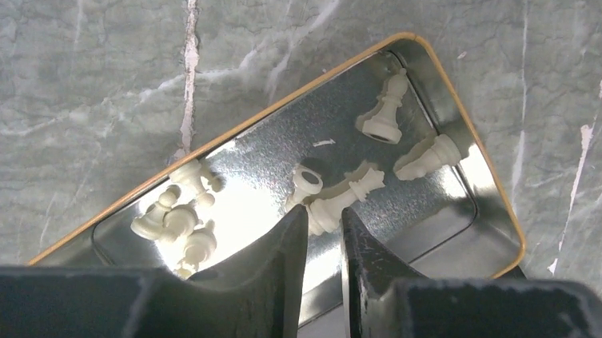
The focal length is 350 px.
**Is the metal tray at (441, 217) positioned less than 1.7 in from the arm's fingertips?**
no

